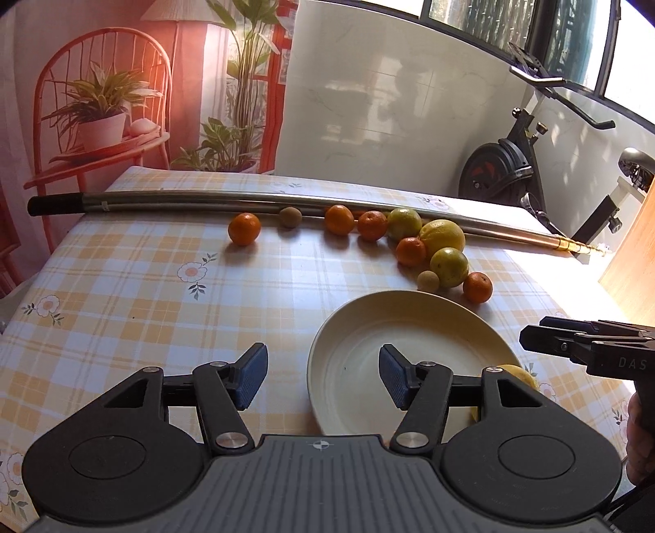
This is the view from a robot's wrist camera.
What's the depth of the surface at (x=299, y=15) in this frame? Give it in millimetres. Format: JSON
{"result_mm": 958}
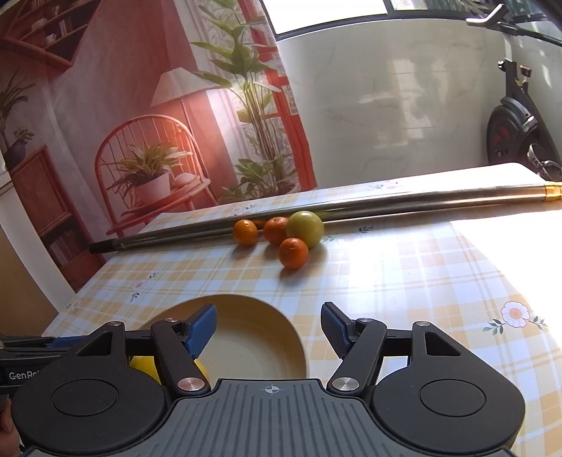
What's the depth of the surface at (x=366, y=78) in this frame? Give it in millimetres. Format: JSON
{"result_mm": 1060}
